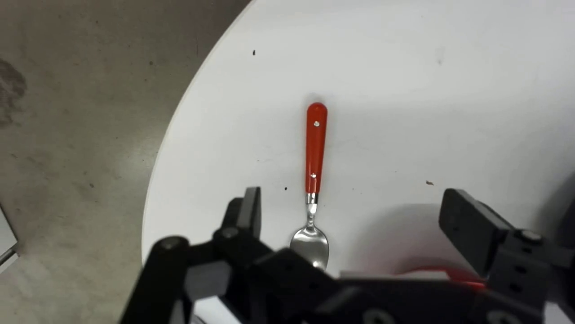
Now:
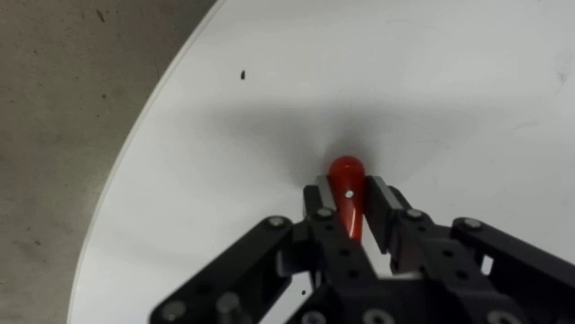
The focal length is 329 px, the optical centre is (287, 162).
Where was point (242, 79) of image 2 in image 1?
[253, 55]
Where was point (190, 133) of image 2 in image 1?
[224, 84]
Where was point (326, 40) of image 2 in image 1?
[299, 35]
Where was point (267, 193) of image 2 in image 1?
[265, 122]
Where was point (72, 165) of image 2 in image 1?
[122, 121]
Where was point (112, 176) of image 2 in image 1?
[180, 106]
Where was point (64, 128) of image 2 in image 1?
[117, 89]
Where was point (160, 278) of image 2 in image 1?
[202, 170]
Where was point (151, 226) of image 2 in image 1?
[199, 138]
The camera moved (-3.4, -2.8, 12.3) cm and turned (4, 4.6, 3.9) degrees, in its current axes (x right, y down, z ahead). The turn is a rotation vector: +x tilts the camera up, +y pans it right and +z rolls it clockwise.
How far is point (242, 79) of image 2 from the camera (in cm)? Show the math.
In image 1: (253, 55)
Lens distortion: small
With the camera's turn undone = (253, 55) rotated by (-4, -4.6, -3.9) degrees = (221, 82)
Disparity in x = 221 − 242 = -21 px
Pixels from centre = 221 − 287 = -66 px
Depth = (focal length × move right − pixels from centre × move ahead) / disparity = (329 × (-3.4) − (-66) × 12.3) / (-21) = (-1118.6 − (-811.8)) / (-21) = -306.8 / (-21) = 14.6 cm
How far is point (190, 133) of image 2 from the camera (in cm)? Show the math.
In image 1: (224, 84)
Lens distortion: small
With the camera's turn undone = (224, 84) rotated by (-4, -4.6, -3.9) degrees = (193, 112)
Disparity in y = 112 − 133 = -21 px
Pixels from centre = 112 − 162 = -50 px
Depth = (focal length × move down − pixels from centre × move ahead) / disparity = (329 × (-2.8) − (-50) × 12.3) / (-21) = (-921.2 − (-615)) / (-21) = -306.2 / (-21) = 14.6 cm
